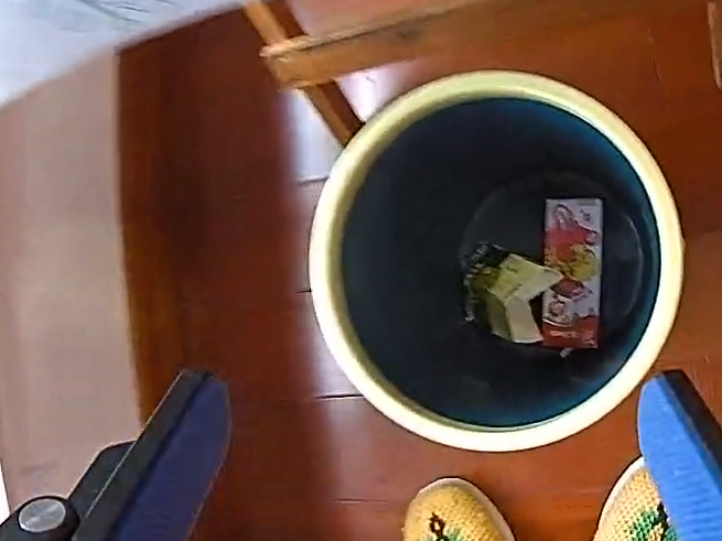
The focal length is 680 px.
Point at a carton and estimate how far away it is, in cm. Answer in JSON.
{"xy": [575, 277], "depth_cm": 55.6}
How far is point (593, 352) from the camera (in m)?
0.549
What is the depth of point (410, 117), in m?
0.419
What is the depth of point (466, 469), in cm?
65.6
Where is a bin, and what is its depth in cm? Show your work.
Location: (332, 272)
Opposite edges: (403, 428), (586, 94)
Size in pixels = √((586 − 403)² + (428 − 94)²) = 381 px
True size ≈ 24.5 cm
Distance from the camera = focal length × true size / size in pixels = 680 × 24.5 / 381 = 43.7 cm
